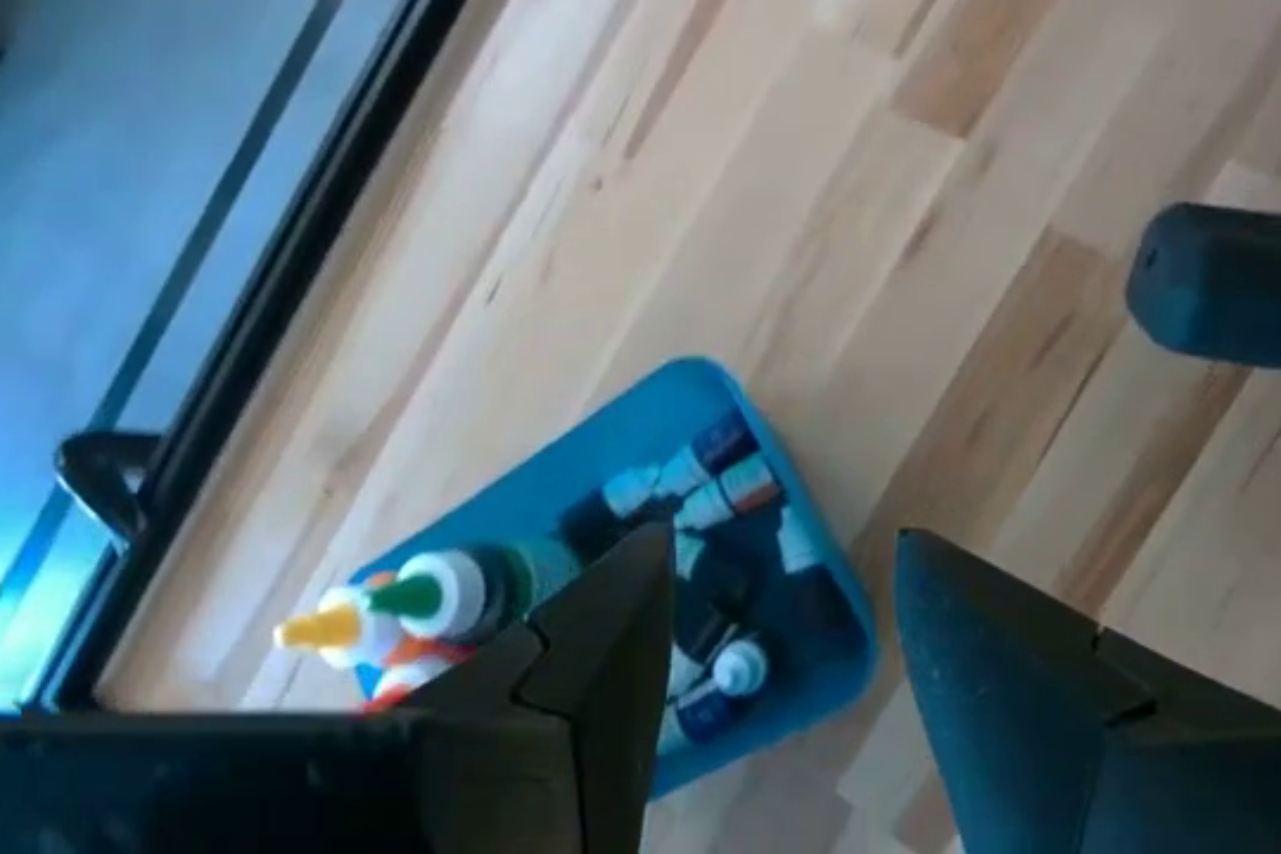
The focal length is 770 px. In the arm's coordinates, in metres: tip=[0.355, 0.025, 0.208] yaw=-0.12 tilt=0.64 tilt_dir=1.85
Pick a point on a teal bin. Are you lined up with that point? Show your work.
Teal bin: pixel (636, 430)
Where the gripper would land if lowered vertically: (904, 597)
Offset right in the image ~ -0.093 m
Offset up in the image ~ 0.062 m
Image right, in the arm's axes = (cos(yaw), sin(yaw)) = (cos(-0.12), sin(-0.12)) = (0.993, -0.120)
Image up, in the arm's axes = (-sin(yaw), cos(yaw)) = (0.120, 0.993)
Move = offset right * image right + offset up * image up = -0.093 * (0.993, -0.120) + 0.062 * (0.120, 0.993) = (-0.085, 0.073) m
New position = tip + move = (0.355, 0.025) + (-0.085, 0.073) = (0.270, 0.098) m
Length of the move = sqrt((-0.085)**2 + 0.073**2) = 0.112 m
Lined up (within 0.02 m)? 0.112 >= 0.02, so no
